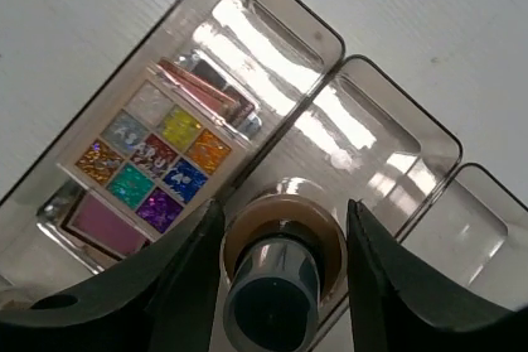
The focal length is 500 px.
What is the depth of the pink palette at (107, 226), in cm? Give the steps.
Actual span ≈ 2.0 cm
Edges: (94, 244), (117, 215)
Span in pixels = √((117 − 94)² + (244 − 215)²) = 37 px
Distance from the camera = focal length × actual span ÷ span in pixels = 500 × 2.0 ÷ 37 = 27.0 cm
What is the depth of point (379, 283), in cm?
8.4
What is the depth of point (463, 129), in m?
0.31
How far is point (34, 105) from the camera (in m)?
0.28
